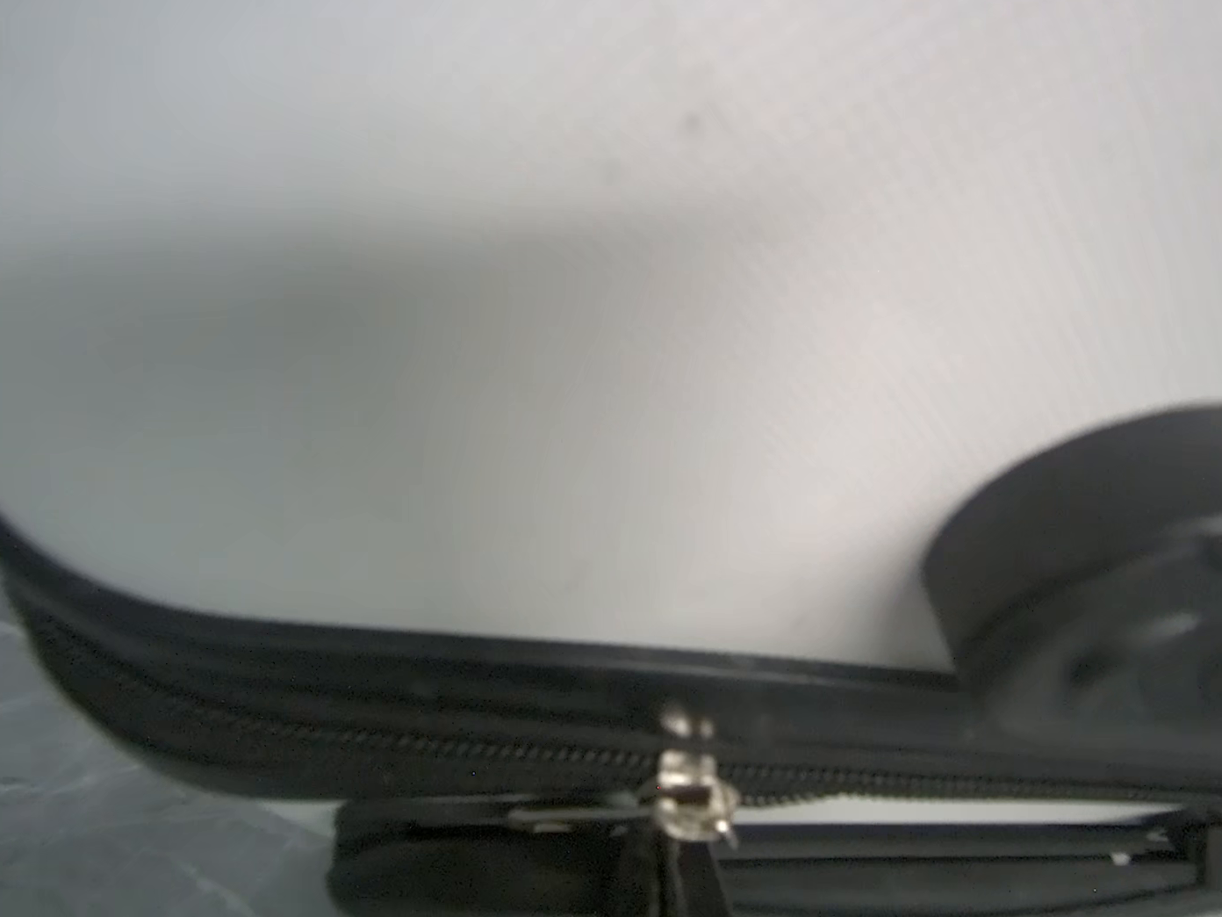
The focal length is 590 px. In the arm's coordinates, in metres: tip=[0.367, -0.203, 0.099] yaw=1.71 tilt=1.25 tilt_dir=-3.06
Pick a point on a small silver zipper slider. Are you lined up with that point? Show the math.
Small silver zipper slider: pixel (688, 797)
Spot straight below the gripper: (674, 836)
Error right in the image ≈ -0.001 m
Error up in the image ≈ -0.002 m
Image right, in the arm's axes = (cos(yaw), sin(yaw)) = (cos(1.71), sin(1.71)) = (-0.139, 0.990)
Image up, in the arm's axes = (-sin(yaw), cos(yaw)) = (-0.990, -0.139)
Move = error right × image right + error up × image up = -0.001 × (-0.139, 0.990) + (-0.002) × (-0.990, -0.139) = (0.002, -0.001) m
Target = tip + move = (0.367, -0.203) + (0.002, -0.001) = (0.369, -0.204) m
Length of the move = √(0.002² + (-0.001)²) = 0.002 m
Lined up (within 0.02 m)? 0.002 < 0.02, so yes
